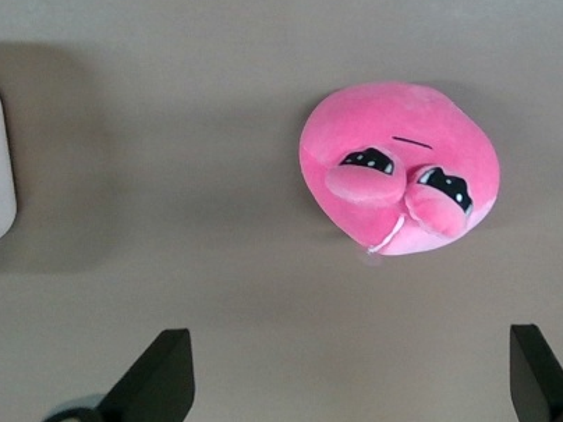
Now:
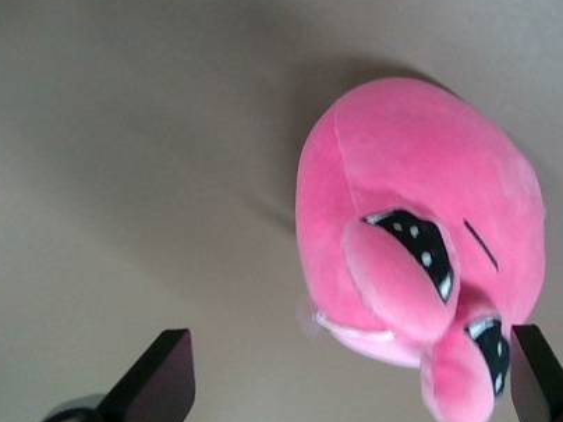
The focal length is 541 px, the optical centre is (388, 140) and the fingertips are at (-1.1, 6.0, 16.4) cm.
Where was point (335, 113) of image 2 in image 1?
[301, 141]
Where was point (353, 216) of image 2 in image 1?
[327, 172]
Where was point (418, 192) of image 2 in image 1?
[358, 141]
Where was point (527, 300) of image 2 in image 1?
[478, 158]
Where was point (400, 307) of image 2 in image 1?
[365, 189]
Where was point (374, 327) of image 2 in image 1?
[391, 226]
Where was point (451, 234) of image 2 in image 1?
[387, 147]
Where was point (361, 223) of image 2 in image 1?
[330, 171]
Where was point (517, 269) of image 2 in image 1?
[448, 142]
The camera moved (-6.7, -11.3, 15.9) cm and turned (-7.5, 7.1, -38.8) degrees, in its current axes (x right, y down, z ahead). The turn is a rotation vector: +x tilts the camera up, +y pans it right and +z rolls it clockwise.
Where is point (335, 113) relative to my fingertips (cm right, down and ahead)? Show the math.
Same point in image 1: (301, 141)
Lens distortion: small
Corrected for the turn = (301, 141) rotated by (7.5, -7.1, 38.8) degrees = (277, -6)
Shift in y = -6 − 113 = -119 px
Pixels from centre = -6 − 140 = -146 px
Depth = (focal length × move down − pixels from centre × move ahead) ÷ shift = (541 × (-11.3) − (-146) × 15.9) ÷ (-119) = (-6113.3 − (-2321.4)) ÷ (-119) = -3791.9 ÷ (-119) = 31.9 cm
Right of the camera = (x − centre x) × depth ÷ focal length = (335 − 388) × 31.9 ÷ 541 = -3.1 cm
Down from the camera = (y − centre y) × depth ÷ focal length = (113 − 140) × 31.9 ÷ 541 = -1.6 cm
From the fingertips = (right, down, depth) − fingertips = (-3.1, -1.6, 31.9) − (-1.1, 6.0, 16.4) = (-2.0, -7.6, 15.5) cm
If I closed now, would that point be between the fingertips? no
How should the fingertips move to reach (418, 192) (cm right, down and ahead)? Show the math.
Same point in image 1: (358, 141)
Lens distortion: small
Corrected for the turn = (358, 141) rotated by (7.5, -7.1, 38.8) degrees = (324, 33)
Shift in y = 33 − 192 = -159 px
Pixels from centre = 33 − 140 = -107 px
Depth = (focal length × move down − pixels from centre × move ahead) ÷ shift = (541 × (-11.3) − (-107) × 15.9) ÷ (-159) = (-6113.3 − (-1701.3)) ÷ (-159) = -4412 ÷ (-159) = 27.7 cm
Right of the camera = (x − centre x) × depth ÷ focal length = (418 − 388) × 27.7 ÷ 541 = 1.5 cm
Down from the camera = (y − centre y) × depth ÷ focal length = (192 − 140) × 27.7 ÷ 541 = 2.7 cm
From the fingertips = (right, down, depth) − fingertips = (1.5, 2.7, 27.7) − (-1.1, 6.0, 16.4) = (2.6, -3.3, 11.3) cm
If I closed now, would that point be between the fingertips? no
